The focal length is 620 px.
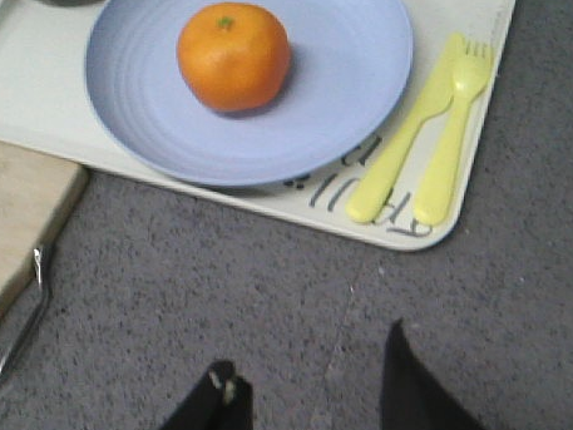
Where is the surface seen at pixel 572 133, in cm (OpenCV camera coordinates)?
(19.2, -5.5, 41.5)

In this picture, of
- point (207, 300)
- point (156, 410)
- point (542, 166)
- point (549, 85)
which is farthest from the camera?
point (549, 85)

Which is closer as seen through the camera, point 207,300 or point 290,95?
point 207,300

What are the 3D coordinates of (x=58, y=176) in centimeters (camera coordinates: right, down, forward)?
(-14.8, -2.5, 40.7)

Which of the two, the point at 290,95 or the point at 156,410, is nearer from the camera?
the point at 156,410

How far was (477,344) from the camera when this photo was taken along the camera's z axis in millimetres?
353

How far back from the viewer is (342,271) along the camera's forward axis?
379 mm

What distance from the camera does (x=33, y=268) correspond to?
1.271ft

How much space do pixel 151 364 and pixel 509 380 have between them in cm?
20.5

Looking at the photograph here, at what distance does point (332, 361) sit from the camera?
35.3 centimetres

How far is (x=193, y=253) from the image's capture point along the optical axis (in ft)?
1.283

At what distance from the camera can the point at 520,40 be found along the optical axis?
45.6 cm

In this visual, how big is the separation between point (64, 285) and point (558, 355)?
29.7cm

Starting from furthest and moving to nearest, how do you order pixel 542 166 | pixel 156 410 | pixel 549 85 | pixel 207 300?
pixel 549 85
pixel 542 166
pixel 207 300
pixel 156 410

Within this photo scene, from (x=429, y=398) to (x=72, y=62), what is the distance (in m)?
0.442

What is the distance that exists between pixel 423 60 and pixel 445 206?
0.123 meters

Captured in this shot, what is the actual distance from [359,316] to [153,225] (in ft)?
0.477

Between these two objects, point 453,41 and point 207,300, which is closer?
point 207,300

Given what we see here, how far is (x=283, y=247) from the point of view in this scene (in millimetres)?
389

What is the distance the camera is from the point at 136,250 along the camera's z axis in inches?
15.56

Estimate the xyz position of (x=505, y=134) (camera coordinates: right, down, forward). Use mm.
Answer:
(149, -54, 418)

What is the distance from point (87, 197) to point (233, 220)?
0.331ft

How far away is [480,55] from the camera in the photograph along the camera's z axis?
43.9cm
